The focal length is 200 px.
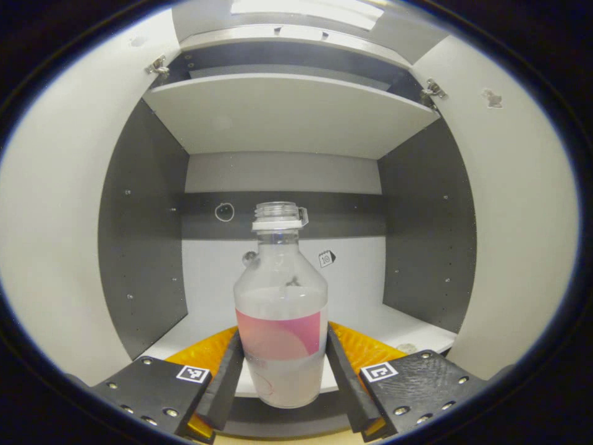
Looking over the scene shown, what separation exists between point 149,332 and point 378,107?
0.591m

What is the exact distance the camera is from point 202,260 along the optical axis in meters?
0.380

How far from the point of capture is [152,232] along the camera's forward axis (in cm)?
26.4

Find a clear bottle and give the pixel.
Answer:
(283, 309)

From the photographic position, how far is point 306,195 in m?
0.442

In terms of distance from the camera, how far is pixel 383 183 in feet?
1.587

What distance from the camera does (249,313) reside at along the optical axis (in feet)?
0.388

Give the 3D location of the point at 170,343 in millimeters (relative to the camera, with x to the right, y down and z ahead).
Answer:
(-213, 240, 229)

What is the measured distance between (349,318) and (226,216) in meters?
0.385

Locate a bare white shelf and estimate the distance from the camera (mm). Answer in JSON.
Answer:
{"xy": [285, 110], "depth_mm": 306}

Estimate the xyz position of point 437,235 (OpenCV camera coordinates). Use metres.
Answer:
(0.275, 0.026, 0.313)

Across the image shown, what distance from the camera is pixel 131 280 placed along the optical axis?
19.2 centimetres

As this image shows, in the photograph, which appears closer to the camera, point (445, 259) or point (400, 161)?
point (445, 259)

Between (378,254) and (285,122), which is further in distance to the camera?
(378,254)

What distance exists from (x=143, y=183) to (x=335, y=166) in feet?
1.375

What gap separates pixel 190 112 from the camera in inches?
10.54

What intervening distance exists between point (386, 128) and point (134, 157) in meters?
0.470

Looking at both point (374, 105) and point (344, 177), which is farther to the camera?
point (344, 177)

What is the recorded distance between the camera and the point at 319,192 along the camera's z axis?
0.450m
